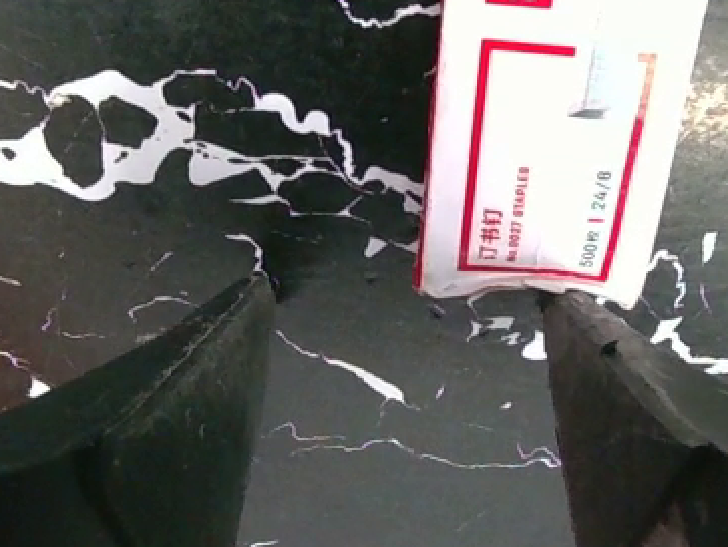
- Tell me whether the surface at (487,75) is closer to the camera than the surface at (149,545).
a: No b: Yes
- a: No
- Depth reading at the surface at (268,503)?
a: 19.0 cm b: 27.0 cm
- a: 19.0 cm
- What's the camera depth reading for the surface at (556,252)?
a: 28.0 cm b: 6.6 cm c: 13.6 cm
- c: 13.6 cm
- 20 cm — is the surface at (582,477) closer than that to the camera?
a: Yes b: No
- a: Yes
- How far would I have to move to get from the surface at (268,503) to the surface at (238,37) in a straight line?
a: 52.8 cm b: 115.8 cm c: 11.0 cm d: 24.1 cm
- c: 11.0 cm
